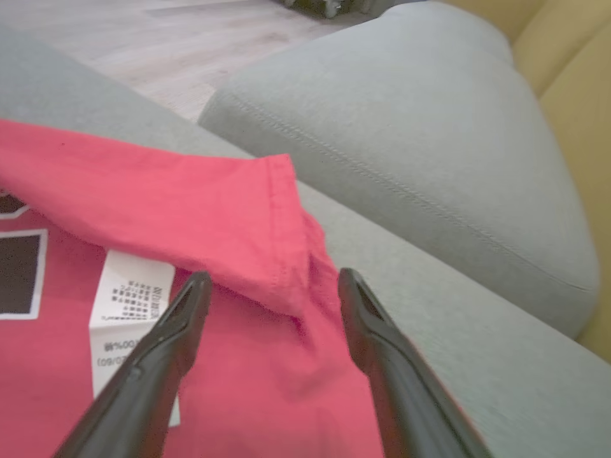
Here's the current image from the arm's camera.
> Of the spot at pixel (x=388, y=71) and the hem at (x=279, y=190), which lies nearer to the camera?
the hem at (x=279, y=190)
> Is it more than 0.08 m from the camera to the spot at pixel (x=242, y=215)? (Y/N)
Y
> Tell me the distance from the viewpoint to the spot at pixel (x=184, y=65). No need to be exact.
1.14 m
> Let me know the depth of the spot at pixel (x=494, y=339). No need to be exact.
0.20 m
